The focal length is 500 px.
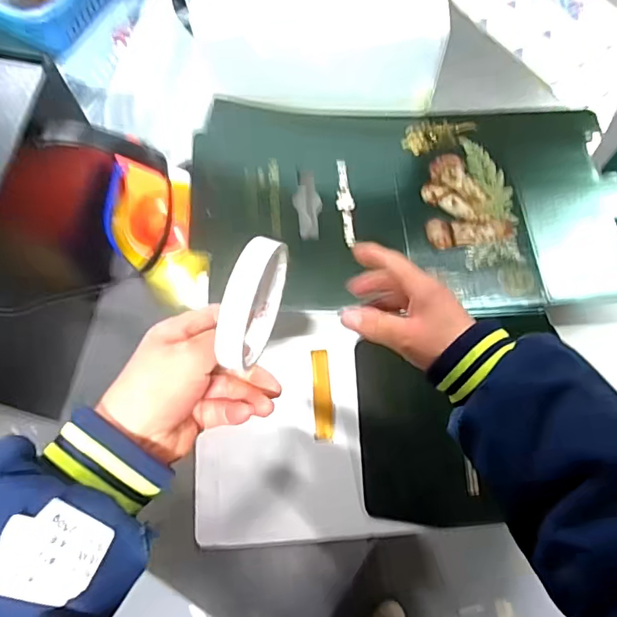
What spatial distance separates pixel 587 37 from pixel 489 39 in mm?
143

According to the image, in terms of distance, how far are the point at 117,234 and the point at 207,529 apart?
1.097 feet

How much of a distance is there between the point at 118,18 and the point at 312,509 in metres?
0.719

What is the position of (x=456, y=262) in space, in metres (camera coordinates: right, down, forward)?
(0.178, -0.054, 0.598)

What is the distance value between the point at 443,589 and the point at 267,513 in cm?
86.3

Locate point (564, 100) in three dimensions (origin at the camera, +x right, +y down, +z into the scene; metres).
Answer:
(0.367, -0.294, 0.717)

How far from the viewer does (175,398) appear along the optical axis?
0.929ft

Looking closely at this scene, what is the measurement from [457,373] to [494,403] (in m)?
0.040

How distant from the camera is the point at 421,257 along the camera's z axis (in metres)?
0.602

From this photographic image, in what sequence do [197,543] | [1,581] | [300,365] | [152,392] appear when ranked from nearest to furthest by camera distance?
[1,581], [152,392], [197,543], [300,365]

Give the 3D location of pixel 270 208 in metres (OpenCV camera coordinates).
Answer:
(-0.044, -0.117, 0.606)

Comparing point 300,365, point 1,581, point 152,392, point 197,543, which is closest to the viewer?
point 1,581

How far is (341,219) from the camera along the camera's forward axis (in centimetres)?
61.5

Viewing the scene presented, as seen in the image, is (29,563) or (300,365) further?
(300,365)

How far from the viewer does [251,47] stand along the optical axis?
0.646 metres

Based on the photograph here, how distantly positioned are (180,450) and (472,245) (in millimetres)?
446

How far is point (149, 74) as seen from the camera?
703 mm

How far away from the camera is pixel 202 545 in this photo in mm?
502

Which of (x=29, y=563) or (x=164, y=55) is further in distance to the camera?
(x=164, y=55)

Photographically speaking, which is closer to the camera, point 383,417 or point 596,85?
point 383,417

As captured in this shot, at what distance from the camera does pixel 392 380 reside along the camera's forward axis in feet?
1.792

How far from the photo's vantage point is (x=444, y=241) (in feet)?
2.006

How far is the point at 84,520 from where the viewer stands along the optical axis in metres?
0.233
